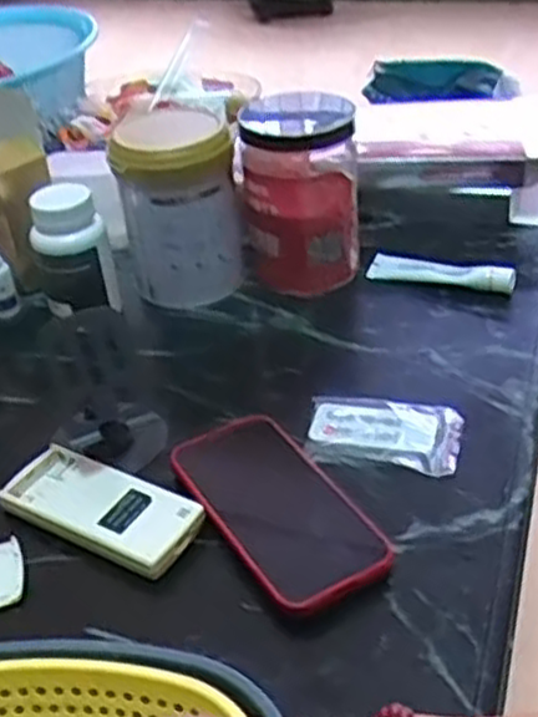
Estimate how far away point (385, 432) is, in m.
0.605
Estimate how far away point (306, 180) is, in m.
0.709
